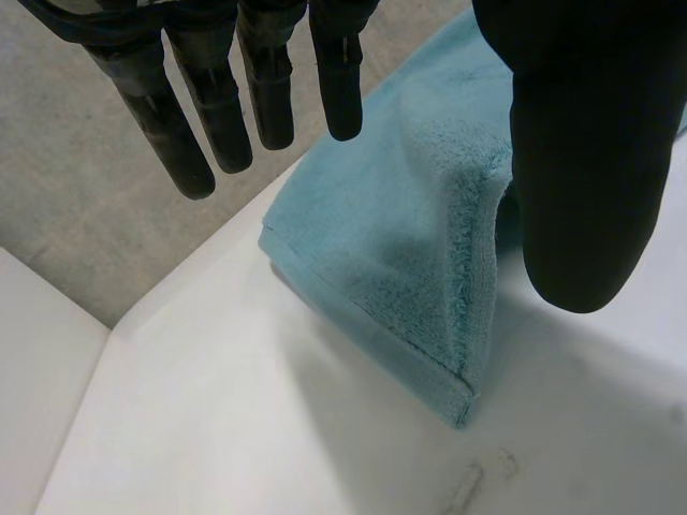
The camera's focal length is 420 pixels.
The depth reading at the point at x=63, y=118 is 53.6 cm.
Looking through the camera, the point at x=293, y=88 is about 62.0 cm away.
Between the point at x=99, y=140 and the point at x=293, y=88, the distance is 27.5 cm.
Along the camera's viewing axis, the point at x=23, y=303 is 48.9 cm out.
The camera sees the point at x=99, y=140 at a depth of 55.6 cm.
